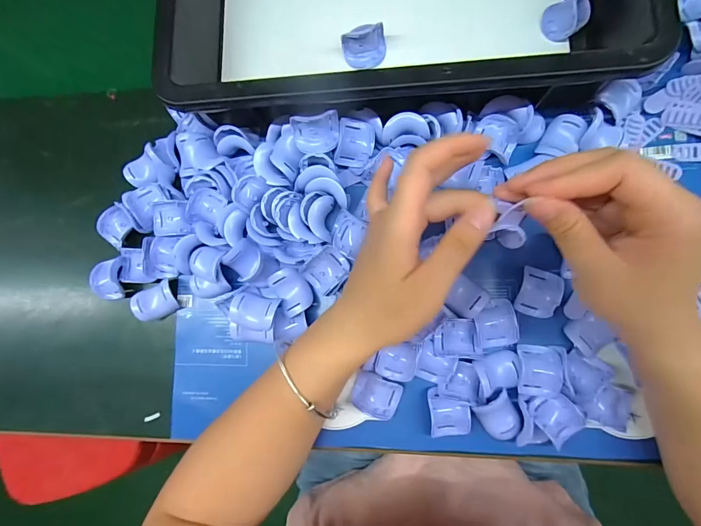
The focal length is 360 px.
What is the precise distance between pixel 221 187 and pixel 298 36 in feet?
0.65

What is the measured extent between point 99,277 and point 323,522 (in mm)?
322

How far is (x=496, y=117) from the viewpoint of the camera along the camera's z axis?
11.53 inches

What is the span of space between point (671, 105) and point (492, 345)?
0.777ft

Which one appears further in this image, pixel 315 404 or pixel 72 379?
pixel 72 379

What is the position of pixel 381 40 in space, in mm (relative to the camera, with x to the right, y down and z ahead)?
(27, -194, 317)

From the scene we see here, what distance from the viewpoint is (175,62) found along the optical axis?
0.27m

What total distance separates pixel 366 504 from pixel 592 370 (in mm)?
236

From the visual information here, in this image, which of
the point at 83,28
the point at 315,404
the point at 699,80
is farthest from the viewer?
the point at 83,28

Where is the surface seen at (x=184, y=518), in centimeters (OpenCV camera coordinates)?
(-11.2, 17.3, 24.5)

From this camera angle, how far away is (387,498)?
1.134 ft

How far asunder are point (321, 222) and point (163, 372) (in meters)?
0.20

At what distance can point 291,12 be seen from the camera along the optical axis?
1.244ft

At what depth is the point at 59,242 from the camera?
0.50 m

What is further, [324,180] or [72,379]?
[72,379]

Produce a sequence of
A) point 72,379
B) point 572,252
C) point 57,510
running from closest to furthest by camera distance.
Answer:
point 572,252
point 72,379
point 57,510

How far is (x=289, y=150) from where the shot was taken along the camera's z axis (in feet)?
0.98

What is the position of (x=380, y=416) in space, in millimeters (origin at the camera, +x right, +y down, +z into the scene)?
(24, 122, 289)

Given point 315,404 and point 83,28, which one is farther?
point 83,28

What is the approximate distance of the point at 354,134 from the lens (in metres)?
0.30

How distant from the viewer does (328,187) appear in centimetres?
29.5

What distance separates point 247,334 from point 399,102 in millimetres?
231

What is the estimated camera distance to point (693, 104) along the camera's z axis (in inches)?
11.19
